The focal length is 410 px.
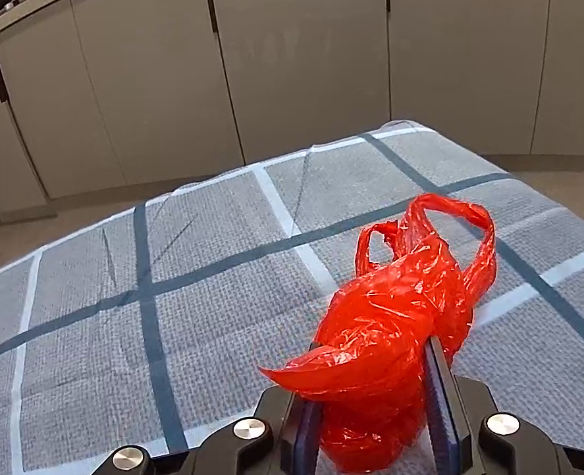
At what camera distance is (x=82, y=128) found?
3.761ft

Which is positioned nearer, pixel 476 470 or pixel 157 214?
pixel 476 470

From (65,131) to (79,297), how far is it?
3.784 ft

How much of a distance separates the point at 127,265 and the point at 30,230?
57.92 inches

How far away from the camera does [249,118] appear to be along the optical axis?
3.585 ft

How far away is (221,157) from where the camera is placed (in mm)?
1182

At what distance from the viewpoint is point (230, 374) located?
0.195 metres

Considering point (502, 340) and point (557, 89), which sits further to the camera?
point (557, 89)

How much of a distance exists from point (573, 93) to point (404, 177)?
38.50 inches

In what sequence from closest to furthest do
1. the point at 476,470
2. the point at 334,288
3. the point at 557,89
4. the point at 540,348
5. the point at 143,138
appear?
the point at 476,470 → the point at 540,348 → the point at 334,288 → the point at 557,89 → the point at 143,138

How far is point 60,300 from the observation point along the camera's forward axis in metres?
0.256

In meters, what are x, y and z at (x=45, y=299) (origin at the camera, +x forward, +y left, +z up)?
(0.260, 0.186, -0.043)

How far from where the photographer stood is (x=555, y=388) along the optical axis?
152mm

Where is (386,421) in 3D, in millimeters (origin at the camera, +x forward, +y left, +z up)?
(107, -26, -54)

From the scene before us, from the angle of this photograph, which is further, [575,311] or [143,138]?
[143,138]

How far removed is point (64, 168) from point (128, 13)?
0.599 meters

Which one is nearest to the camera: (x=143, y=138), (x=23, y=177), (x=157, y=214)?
(x=157, y=214)

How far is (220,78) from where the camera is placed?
3.345 ft

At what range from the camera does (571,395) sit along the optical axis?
5.77 inches

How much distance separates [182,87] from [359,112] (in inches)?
19.38

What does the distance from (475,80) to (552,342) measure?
37.79 inches

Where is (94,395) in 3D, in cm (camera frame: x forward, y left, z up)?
(19.3, 11.2, -8.3)

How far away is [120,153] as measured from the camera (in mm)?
1198
